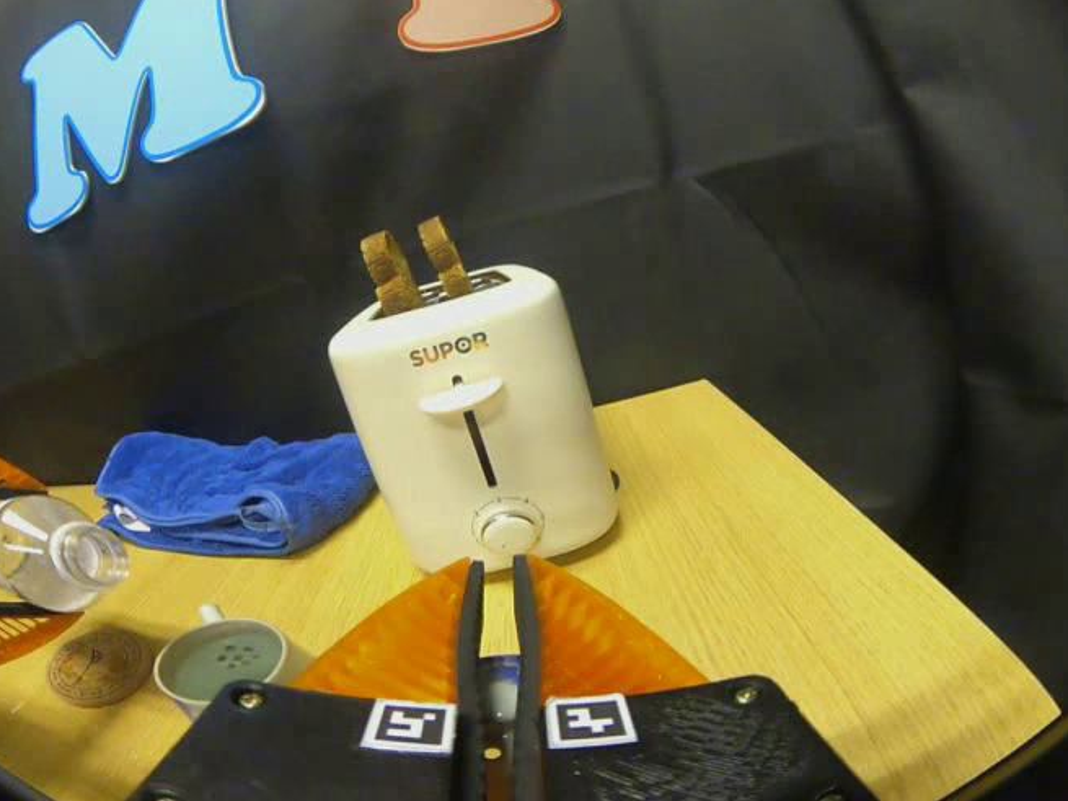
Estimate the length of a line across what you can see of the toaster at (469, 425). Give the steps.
Actual size ≈ 11.3 cm
Edge pixels: (367, 454), (587, 392)
Size in pixels = sqrt((587 - 367)^2 + (454 - 392)^2) = 229 px
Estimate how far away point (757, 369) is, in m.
0.455
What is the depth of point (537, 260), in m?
0.471
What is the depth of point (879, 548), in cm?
17.4
